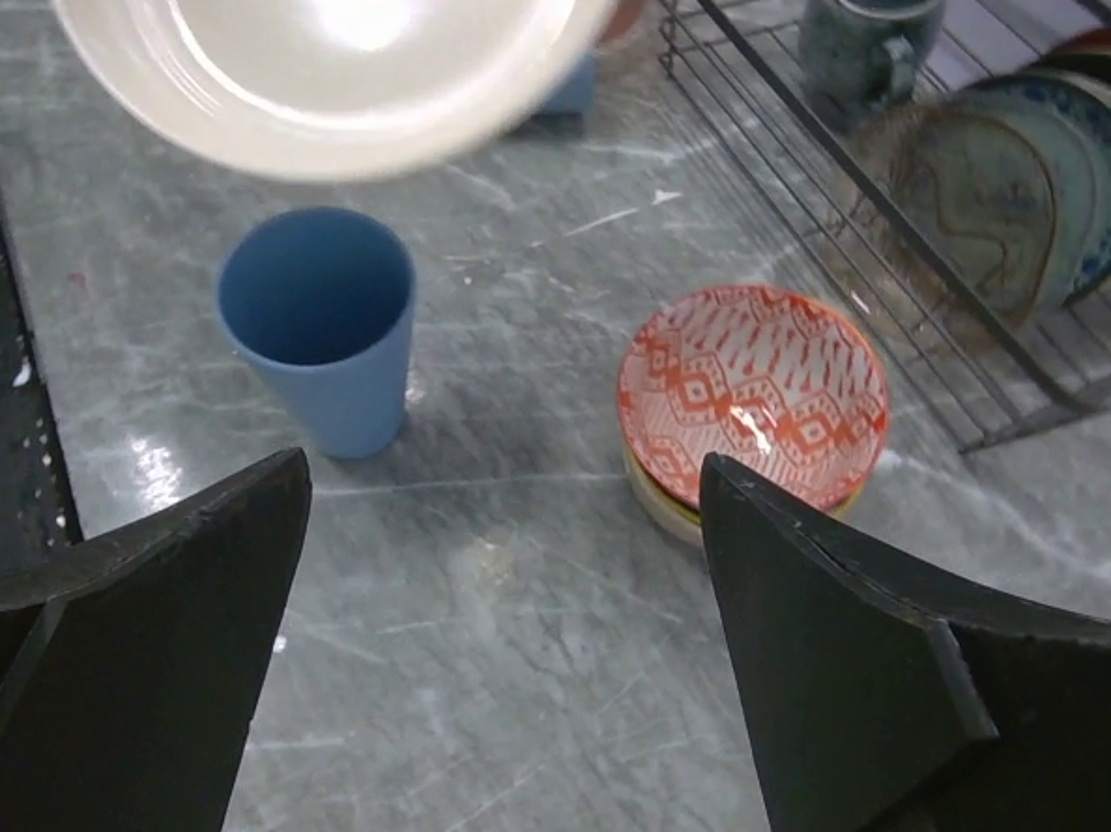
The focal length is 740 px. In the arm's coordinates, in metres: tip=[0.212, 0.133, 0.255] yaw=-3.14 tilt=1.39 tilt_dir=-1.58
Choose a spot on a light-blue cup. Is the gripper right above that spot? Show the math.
Light-blue cup: at (318, 285)
Going straight down, the gripper lands at: (495, 661)
Gap right in the image ≈ -0.094 m
Gap up in the image ≈ 0.164 m
Image right, in the arm's axes = (cos(yaw), sin(yaw)) = (cos(-3.14), sin(-3.14)) = (-1.000, -0.002)
Image up, in the arm's axes = (-sin(yaw), cos(yaw)) = (0.002, -1.000)
Move = gap right * image right + gap up * image up = -0.094 * (-1.000, -0.002) + 0.164 * (0.002, -1.000) = (0.094, -0.164) m
Target = tip + move = (0.212, 0.133) + (0.094, -0.164) = (0.306, -0.031) m
Length of the move = sqrt(0.094^2 + (-0.164)^2) = 0.189 m
Lined up (within 0.02 m)? 0.189 >= 0.02, so no
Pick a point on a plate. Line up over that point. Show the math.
Plate: at (294, 57)
Going straight down, the gripper lands at: (495, 661)
Gap right in the image ≈ -0.074 m
Gap up in the image ≈ 0.160 m
Image right, in the arm's axes = (cos(yaw), sin(yaw)) = (cos(-3.14), sin(-3.14)) = (-1.000, -0.002)
Image up, in the arm's axes = (-sin(yaw), cos(yaw)) = (0.002, -1.000)
Move = gap right * image right + gap up * image up = -0.074 * (-1.000, -0.002) + 0.160 * (0.002, -1.000) = (0.074, -0.160) m
Target = tip + move = (0.212, 0.133) + (0.074, -0.160) = (0.286, -0.027) m
Length of the move = sqrt(0.074^2 + (-0.160)^2) = 0.176 m
Lined up before the move (within 0.02 m)? 0.176 >= 0.02, so no
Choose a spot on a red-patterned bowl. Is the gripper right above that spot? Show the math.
Red-patterned bowl: at (756, 372)
Going straight down, the gripper lands at: (495, 661)
Gap right in the image ≈ 0.128 m
Gap up in the image ≈ 0.130 m
Image right, in the arm's axes = (cos(yaw), sin(yaw)) = (cos(-3.14), sin(-3.14)) = (-1.000, -0.002)
Image up, in the arm's axes = (-sin(yaw), cos(yaw)) = (0.002, -1.000)
Move = gap right * image right + gap up * image up = 0.128 * (-1.000, -0.002) + 0.130 * (0.002, -1.000) = (-0.128, -0.130) m
Target = tip + move = (0.212, 0.133) + (-0.128, -0.130) = (0.084, 0.003) m
Length of the move = sqrt((-0.128)^2 + (-0.130)^2) = 0.182 m
Lined up (within 0.02 m)? 0.182 >= 0.02, so no
